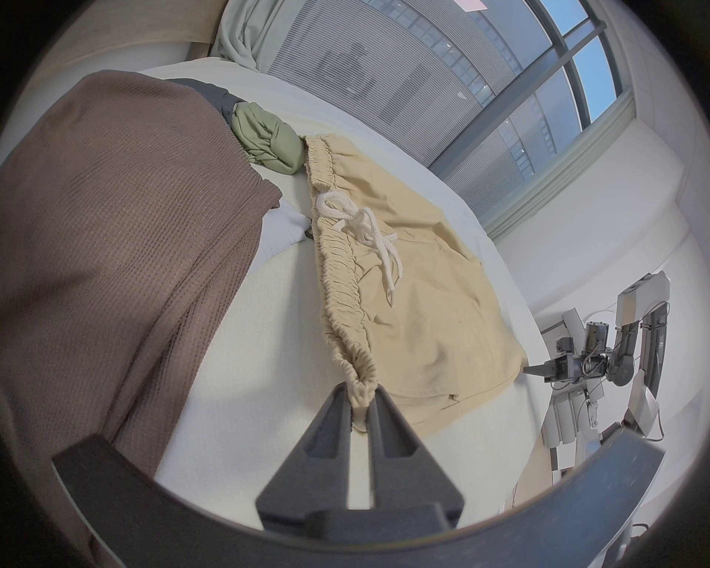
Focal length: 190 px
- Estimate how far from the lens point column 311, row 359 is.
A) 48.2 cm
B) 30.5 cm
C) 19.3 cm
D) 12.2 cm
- D) 12.2 cm
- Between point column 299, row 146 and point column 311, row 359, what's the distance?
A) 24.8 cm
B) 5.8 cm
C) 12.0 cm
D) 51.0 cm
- A) 24.8 cm
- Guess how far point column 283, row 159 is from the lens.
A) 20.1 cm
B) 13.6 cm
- A) 20.1 cm
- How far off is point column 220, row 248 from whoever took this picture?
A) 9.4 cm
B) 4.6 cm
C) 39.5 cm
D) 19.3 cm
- A) 9.4 cm
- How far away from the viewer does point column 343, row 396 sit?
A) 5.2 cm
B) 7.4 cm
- B) 7.4 cm
